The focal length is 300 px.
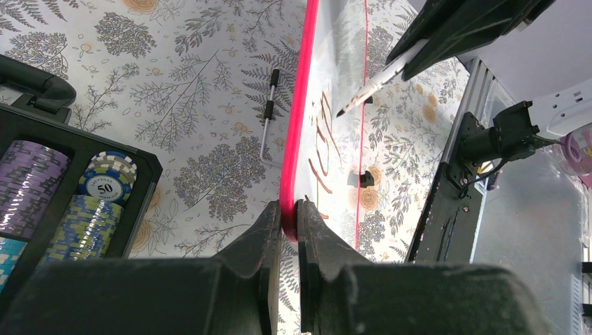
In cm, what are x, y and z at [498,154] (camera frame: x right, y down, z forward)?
(37.9, -3.0, 55.9)

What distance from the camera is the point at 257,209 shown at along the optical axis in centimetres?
37.5

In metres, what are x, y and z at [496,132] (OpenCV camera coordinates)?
(0.369, -0.070, 0.553)

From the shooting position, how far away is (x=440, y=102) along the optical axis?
2.093ft

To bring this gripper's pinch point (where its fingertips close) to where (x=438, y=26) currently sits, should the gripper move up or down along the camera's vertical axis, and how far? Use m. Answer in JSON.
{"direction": "up", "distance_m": 0.119}

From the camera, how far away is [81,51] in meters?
0.325

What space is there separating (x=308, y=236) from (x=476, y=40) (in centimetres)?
21.1

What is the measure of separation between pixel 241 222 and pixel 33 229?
0.624 feet

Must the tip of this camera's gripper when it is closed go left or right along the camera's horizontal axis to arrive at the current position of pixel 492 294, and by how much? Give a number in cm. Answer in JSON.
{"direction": "right", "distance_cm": 2.3}

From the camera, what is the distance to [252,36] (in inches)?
17.35

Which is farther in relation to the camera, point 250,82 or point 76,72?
point 250,82

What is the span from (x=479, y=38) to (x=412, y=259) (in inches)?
14.06

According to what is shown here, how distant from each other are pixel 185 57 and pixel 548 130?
1.810 ft

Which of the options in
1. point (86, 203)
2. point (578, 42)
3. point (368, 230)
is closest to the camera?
point (86, 203)

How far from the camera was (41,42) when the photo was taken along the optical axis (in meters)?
0.309

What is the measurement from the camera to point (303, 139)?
148 mm

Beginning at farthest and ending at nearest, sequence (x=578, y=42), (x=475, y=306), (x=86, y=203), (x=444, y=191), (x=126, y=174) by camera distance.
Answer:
(x=578, y=42) → (x=444, y=191) → (x=126, y=174) → (x=86, y=203) → (x=475, y=306)

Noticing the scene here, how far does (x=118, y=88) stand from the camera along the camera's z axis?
13.11 inches

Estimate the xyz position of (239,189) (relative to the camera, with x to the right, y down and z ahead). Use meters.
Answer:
(-0.072, 0.023, 0.369)

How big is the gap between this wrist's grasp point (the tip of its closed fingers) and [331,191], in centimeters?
28.2

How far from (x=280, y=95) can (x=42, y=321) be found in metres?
0.427

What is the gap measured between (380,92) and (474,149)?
0.224m

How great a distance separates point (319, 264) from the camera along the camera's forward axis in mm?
72

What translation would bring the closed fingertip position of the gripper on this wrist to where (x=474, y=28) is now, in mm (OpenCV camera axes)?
(120, -113, 48)

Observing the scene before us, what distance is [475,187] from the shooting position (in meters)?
0.606

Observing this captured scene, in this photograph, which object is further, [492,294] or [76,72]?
[76,72]

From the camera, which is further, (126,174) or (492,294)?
(126,174)
